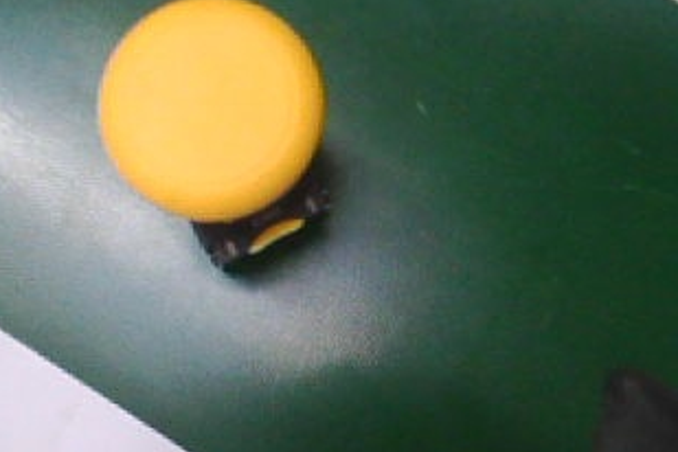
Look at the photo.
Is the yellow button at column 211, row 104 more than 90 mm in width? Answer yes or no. no
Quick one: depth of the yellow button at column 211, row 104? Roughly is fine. ~0.17 m
